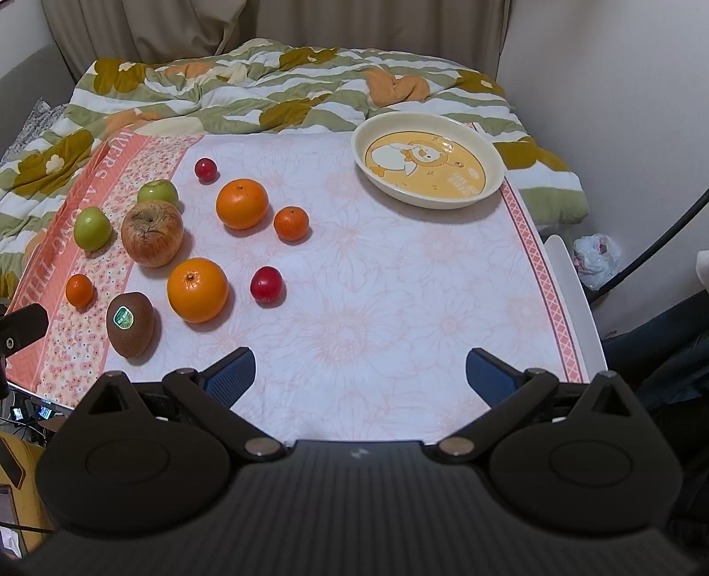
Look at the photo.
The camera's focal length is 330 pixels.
> depth of the kiwi near (130, 324)
I'd estimate 23.8cm.
> depth of the wall near (620, 110)
I'd estimate 57.2cm.
> depth of the cloth-covered table near (399, 310)
I'd estimate 30.1cm.
> depth of the cream duck bowl near (427, 158)
I'd estimate 42.6cm.
> depth of the surface at (230, 293)
I'd estimate 30.3cm.
> depth of the surface at (182, 92)
I'd estimate 86.0cm.
> What is the depth separation between the surface at (629, 259) and the surface at (127, 88), the farther of the two?
Close to 16.9cm.
